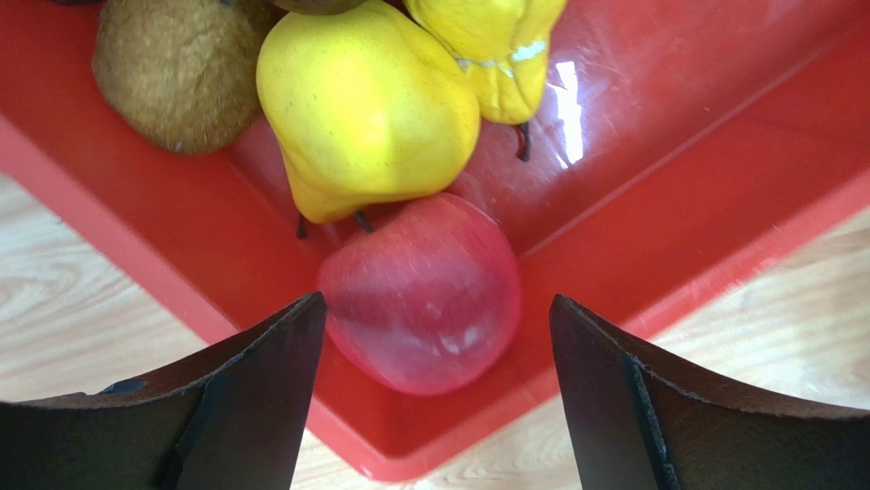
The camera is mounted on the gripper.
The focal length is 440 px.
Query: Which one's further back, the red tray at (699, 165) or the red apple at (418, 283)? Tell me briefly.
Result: The red tray is the more distant one.
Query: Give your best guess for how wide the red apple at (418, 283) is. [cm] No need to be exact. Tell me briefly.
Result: I'd estimate 7 cm.
